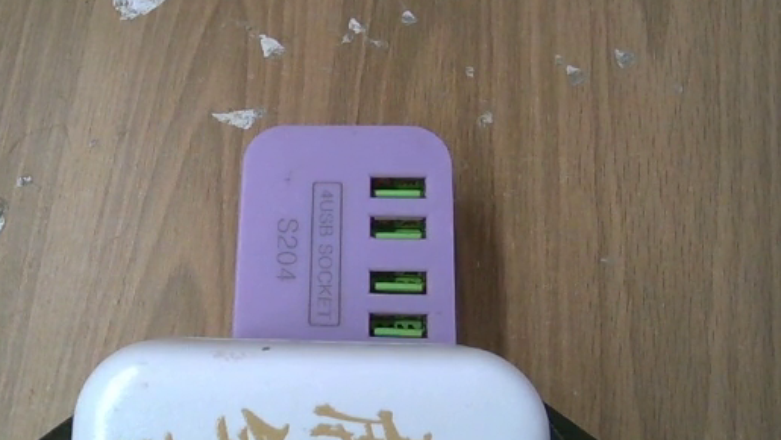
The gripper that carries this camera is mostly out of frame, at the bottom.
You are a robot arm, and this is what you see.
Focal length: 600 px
the purple USB strip approach depth from the fingertips: 5 centimeters.
sideways and up-down TCP shift to the purple USB strip: Right 0 centimeters; up 1 centimeter.
